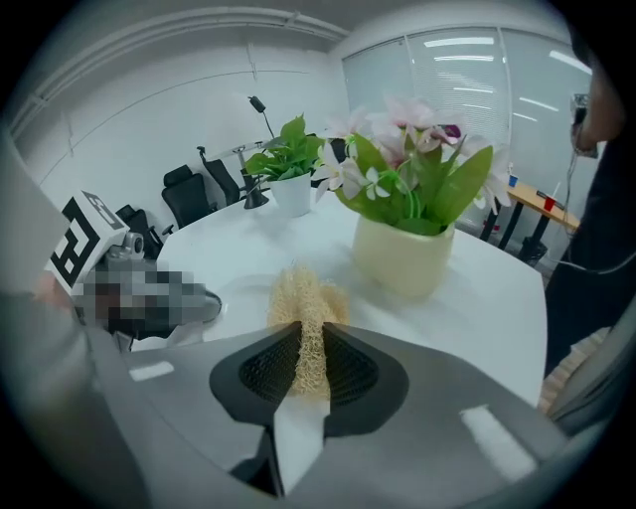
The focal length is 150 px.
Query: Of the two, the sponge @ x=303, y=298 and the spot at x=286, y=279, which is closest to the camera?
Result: The sponge @ x=303, y=298, it seems.
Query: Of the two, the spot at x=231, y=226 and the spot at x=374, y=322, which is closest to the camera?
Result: The spot at x=374, y=322, it seems.
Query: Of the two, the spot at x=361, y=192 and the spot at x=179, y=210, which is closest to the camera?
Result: The spot at x=361, y=192, it seems.
